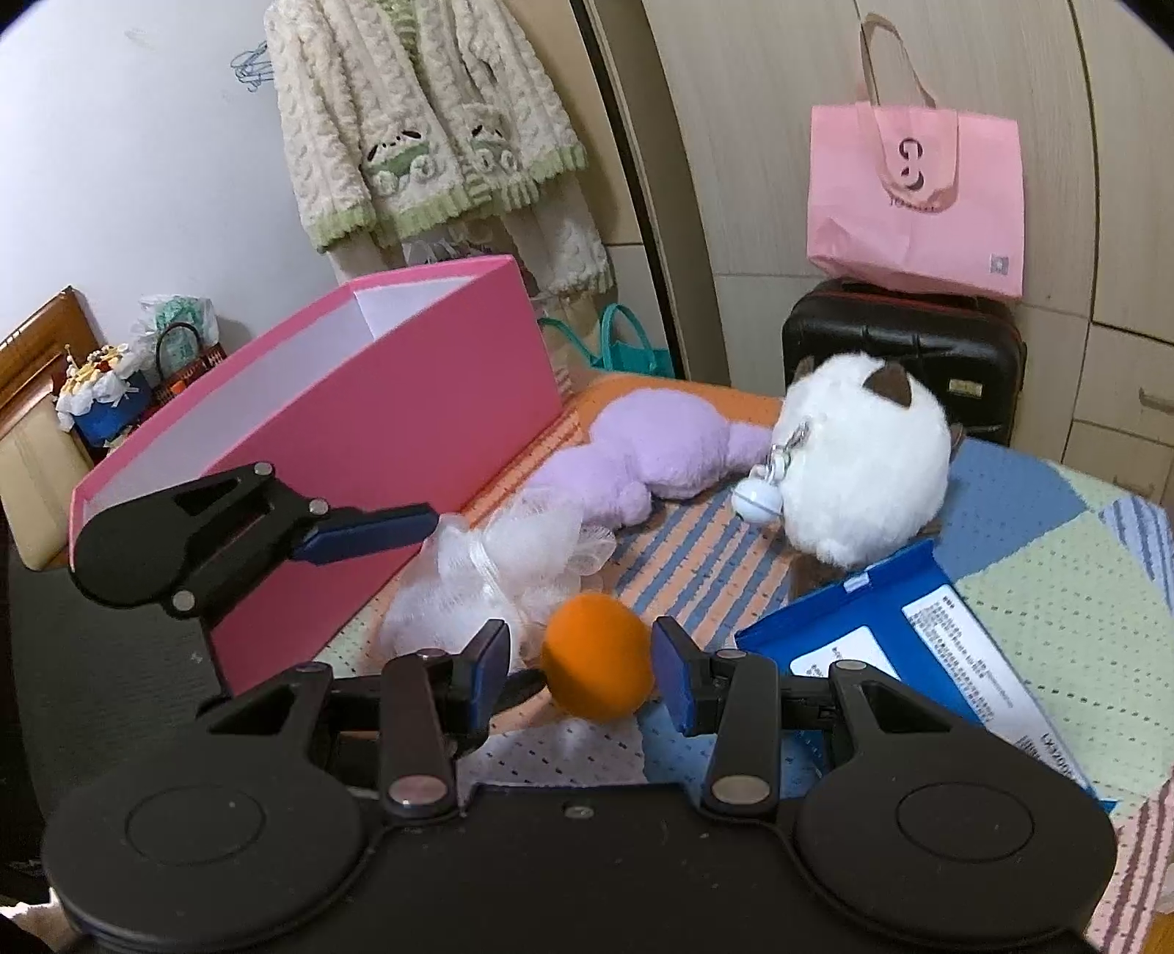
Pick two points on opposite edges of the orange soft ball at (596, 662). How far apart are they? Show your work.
Physical size ≈ 4.4 cm
Edges: (592, 592), (600, 723)
Size in the image = √((600 − 592)² + (723 − 592)²) = 131 px
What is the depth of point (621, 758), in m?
0.173
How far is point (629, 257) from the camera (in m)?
1.136
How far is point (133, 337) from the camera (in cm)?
94.2
